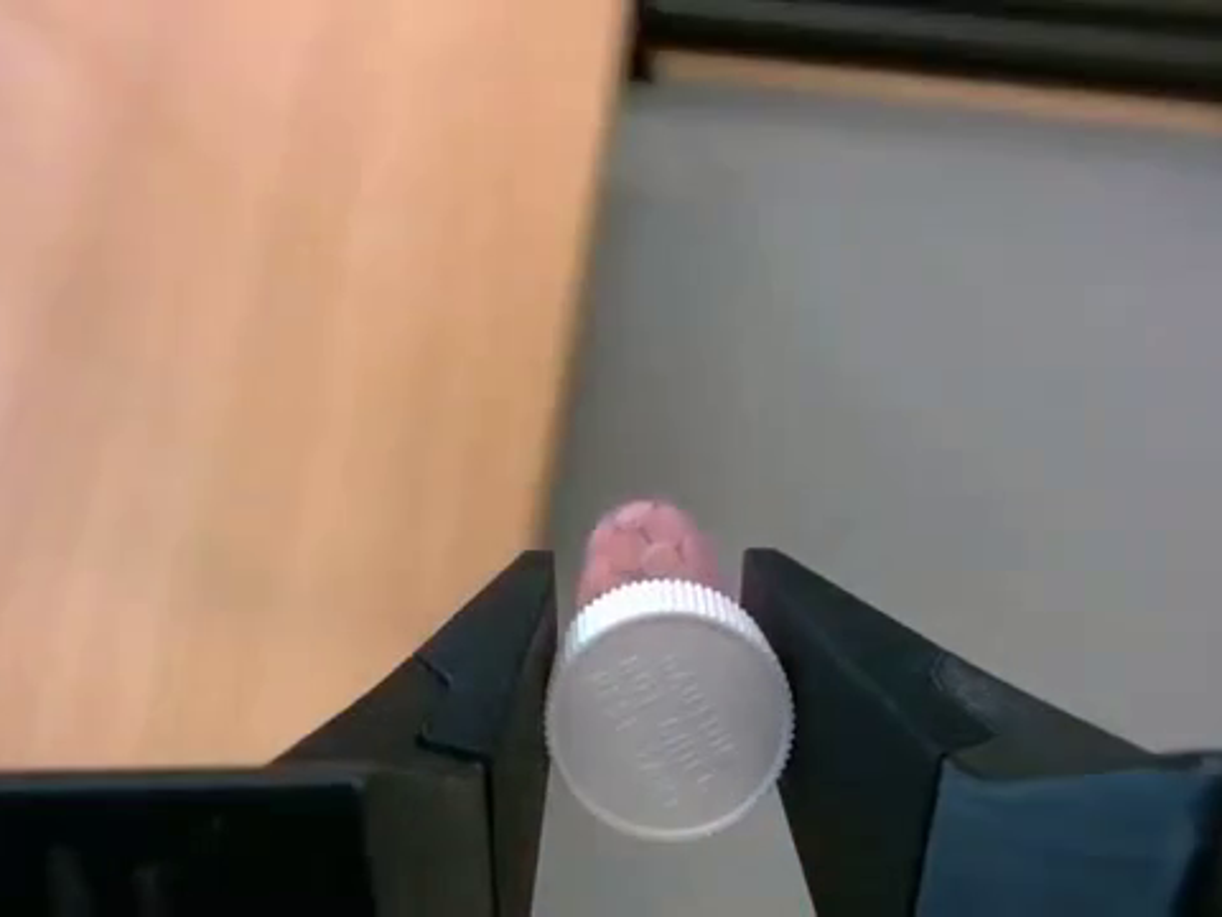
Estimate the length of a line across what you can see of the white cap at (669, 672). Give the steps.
Real size: about 2.6 cm
Edge pixels: (669, 582), (669, 839)
Apparent size = 839 - 582 = 257 px
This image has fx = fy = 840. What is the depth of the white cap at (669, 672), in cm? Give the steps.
Depth = focal length * real size / apparent size = 840 * 2.6 / 257 = 8.5 cm
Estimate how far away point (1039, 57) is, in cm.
21.2
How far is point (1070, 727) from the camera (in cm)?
6.4
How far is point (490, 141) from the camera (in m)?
0.196
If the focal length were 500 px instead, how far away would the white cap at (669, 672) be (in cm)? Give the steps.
Depth = focal length * real size / apparent size = 500 * 2.6 / 257 = 5.1 cm
